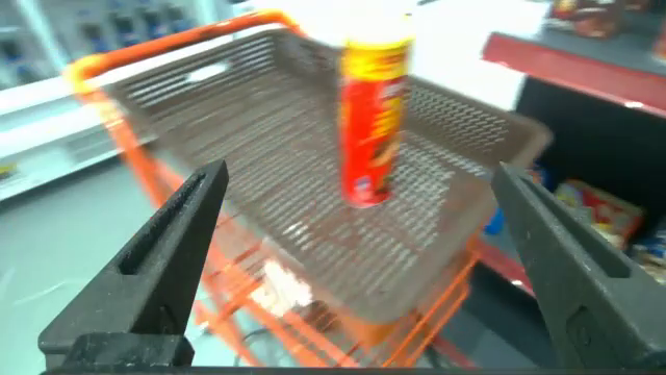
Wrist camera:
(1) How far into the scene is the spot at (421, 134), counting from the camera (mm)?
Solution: 492 millimetres
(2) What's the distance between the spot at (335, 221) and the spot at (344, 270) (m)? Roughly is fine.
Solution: 0.07 metres
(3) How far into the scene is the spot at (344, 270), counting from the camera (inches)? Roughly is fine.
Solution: 14 inches
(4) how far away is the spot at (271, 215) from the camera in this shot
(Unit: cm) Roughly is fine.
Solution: 41 centimetres
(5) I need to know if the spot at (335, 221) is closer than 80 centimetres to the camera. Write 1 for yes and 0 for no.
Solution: 1
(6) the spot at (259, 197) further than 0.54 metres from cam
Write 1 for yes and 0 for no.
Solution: 0
